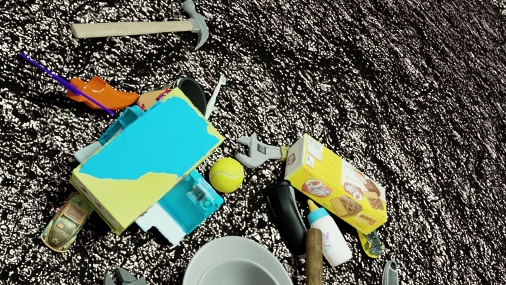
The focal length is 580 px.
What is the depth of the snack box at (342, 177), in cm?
122.8
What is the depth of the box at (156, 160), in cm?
91.4
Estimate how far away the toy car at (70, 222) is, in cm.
88.7
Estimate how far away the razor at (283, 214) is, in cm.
115.0
